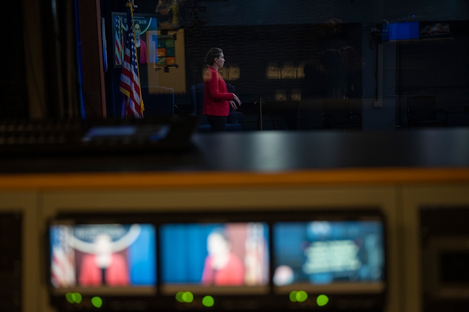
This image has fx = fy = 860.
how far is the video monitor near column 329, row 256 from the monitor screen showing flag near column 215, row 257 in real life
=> Around 0.17 m, point to point.
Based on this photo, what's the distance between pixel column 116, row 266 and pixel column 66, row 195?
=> My estimate is 0.14 m.
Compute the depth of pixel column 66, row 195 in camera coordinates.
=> Roughly 1.34 m from the viewpoint.
